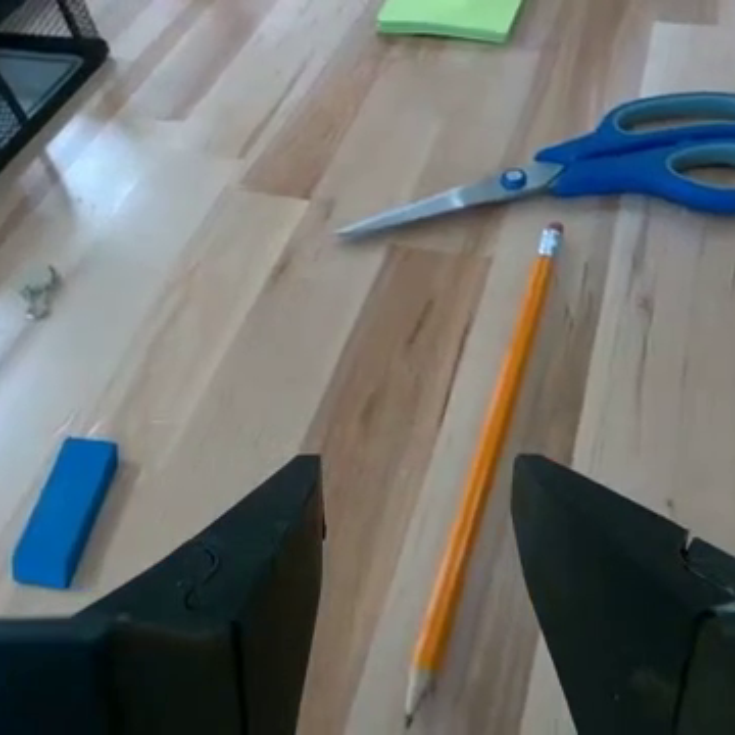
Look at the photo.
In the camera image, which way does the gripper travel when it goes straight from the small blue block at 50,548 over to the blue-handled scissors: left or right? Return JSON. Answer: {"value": "right"}
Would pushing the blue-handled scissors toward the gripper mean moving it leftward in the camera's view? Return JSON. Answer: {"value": "yes"}
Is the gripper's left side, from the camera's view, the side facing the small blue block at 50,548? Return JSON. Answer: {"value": "yes"}
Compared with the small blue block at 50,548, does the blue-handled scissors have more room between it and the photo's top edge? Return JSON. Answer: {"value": "no"}
